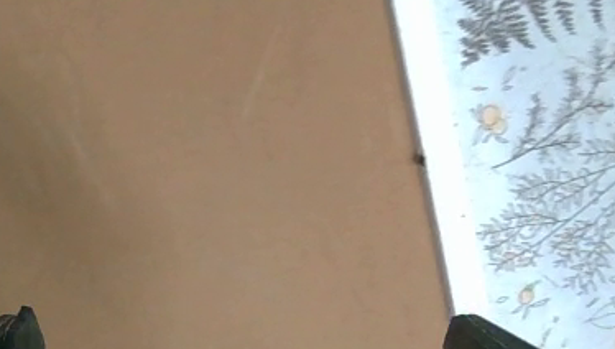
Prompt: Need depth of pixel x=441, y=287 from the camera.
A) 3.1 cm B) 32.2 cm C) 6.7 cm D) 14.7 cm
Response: B

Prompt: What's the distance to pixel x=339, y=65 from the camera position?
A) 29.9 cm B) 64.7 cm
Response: A

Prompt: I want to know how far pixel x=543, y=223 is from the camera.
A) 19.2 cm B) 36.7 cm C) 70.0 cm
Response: B

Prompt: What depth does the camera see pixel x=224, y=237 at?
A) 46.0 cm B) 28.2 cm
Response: B

